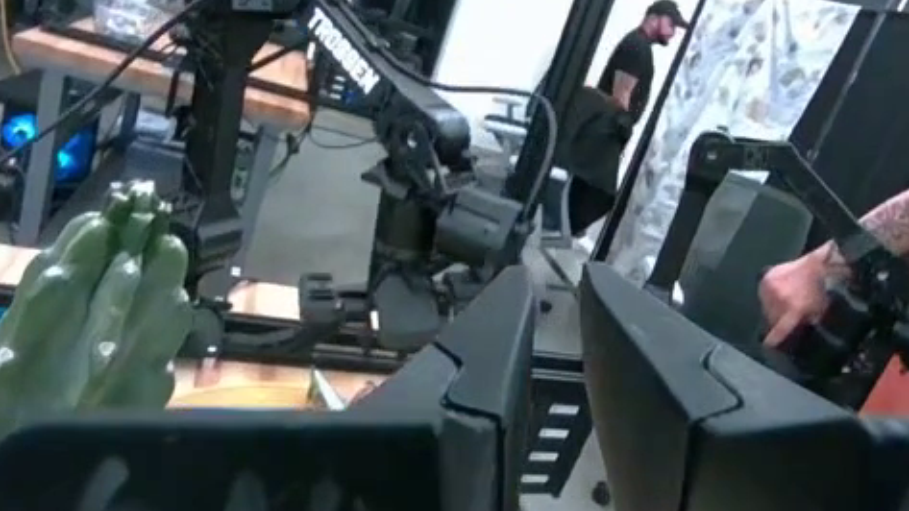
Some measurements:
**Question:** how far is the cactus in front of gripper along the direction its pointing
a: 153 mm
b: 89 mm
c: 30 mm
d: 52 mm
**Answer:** b

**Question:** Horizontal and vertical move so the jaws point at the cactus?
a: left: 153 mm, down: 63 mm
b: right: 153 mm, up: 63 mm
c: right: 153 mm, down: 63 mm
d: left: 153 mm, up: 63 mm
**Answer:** a

